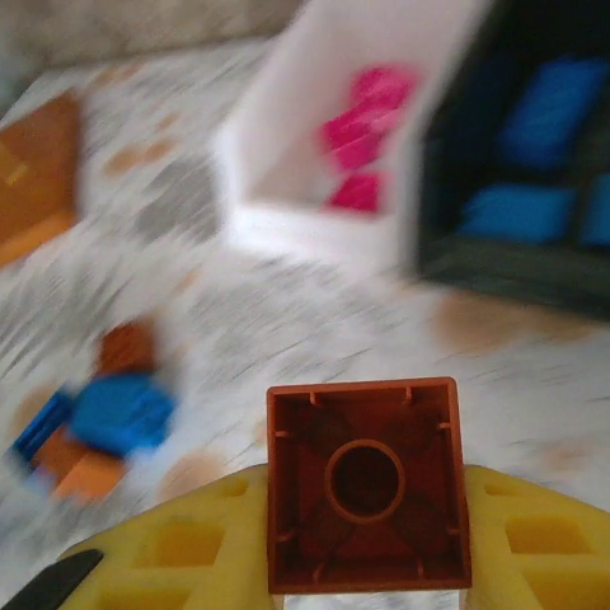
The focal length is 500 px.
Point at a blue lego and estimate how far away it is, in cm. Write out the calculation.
Position in the image: (121, 416)
Endpoints: (77, 399), (166, 424)
Span in the image = √((166 − 77)² + (424 − 399)²) = 92 px
True span ≈ 5.1 cm
Depth = focal length × true span ÷ span in the image = 500 × 5.1 ÷ 92 = 27.7 cm
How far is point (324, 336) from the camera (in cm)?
27.8
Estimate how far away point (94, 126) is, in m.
0.507
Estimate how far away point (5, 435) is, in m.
0.326
